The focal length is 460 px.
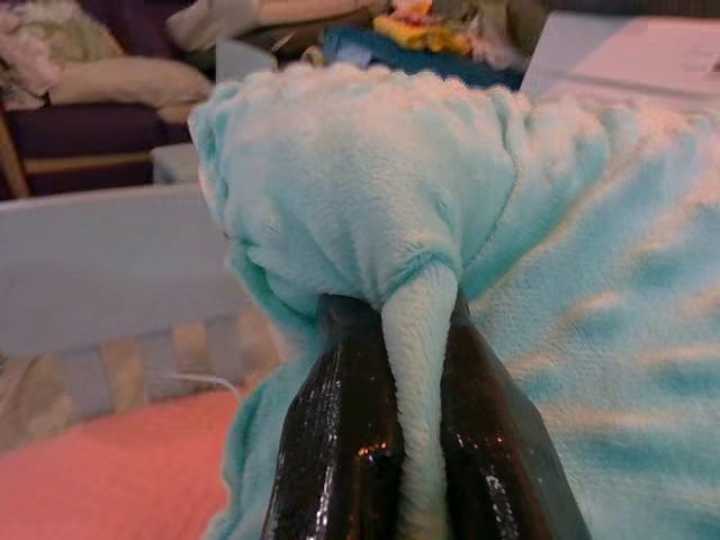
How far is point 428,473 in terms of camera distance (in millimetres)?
60

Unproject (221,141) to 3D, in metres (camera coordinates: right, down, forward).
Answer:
(-0.037, -0.034, 0.119)

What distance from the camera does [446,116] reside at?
0.102 meters

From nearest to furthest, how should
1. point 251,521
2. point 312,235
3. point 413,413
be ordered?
point 413,413 < point 312,235 < point 251,521

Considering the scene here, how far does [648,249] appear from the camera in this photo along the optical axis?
10.8 centimetres

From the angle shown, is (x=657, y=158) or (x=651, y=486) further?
(x=657, y=158)

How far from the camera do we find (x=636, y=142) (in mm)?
124

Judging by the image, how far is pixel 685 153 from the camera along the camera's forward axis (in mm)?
125

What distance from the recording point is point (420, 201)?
79 millimetres

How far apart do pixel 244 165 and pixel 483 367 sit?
0.220 feet

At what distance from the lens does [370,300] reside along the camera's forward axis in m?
0.079

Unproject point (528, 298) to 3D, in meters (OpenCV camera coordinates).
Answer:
(0.037, 0.006, 0.102)

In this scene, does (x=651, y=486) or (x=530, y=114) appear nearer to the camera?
(x=651, y=486)

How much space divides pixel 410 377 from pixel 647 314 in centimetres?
6.6

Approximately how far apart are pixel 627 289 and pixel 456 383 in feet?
0.202

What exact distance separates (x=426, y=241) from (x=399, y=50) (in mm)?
1124

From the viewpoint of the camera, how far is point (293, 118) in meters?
0.098

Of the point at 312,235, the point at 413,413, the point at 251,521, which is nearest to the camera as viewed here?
the point at 413,413

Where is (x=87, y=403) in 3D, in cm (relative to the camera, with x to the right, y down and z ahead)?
(-32.6, 15.7, 53.8)

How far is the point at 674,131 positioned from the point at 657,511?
10.2 cm

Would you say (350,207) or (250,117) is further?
(250,117)

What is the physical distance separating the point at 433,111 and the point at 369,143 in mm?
25

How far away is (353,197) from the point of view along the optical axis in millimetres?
80
